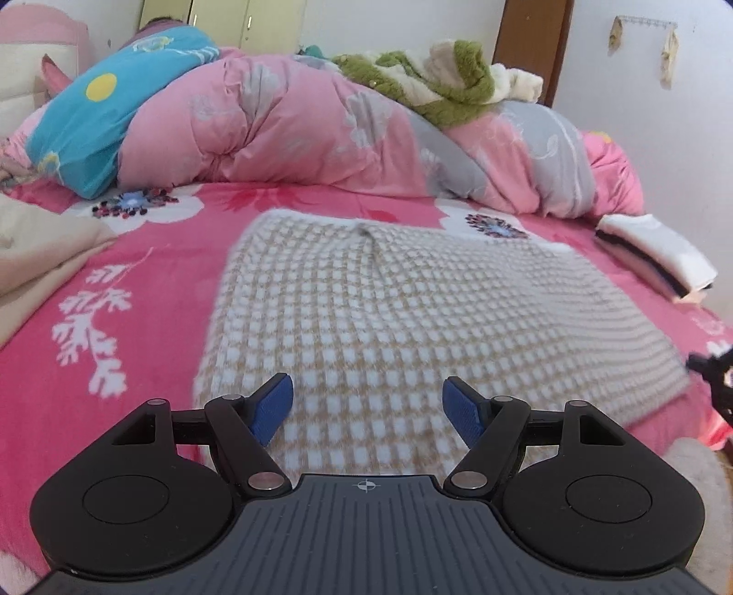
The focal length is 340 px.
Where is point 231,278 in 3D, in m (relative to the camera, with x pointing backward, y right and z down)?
(-0.228, -0.096, -0.016)

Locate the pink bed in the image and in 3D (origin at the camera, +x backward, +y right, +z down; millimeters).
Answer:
(151, 274), at (-266, -195, -24)

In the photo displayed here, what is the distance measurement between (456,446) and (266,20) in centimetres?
225.5

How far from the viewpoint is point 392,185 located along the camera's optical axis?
0.572 metres

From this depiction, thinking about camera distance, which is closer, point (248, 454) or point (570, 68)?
point (248, 454)

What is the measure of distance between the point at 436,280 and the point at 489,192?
445 mm

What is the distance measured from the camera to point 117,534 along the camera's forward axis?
36mm

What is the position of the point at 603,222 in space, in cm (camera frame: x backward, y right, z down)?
(-64.4, 54.7, -18.2)

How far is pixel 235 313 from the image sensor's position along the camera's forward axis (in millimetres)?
198

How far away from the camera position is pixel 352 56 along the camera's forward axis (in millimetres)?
576

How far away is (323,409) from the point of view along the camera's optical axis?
0.160 m

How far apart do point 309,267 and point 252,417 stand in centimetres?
16.6

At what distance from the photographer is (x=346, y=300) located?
0.224 metres

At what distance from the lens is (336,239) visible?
302 millimetres

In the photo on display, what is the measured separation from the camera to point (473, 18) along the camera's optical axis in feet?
6.342

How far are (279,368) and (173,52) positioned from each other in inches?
23.95

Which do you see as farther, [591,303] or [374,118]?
[374,118]

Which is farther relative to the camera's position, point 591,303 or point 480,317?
point 591,303
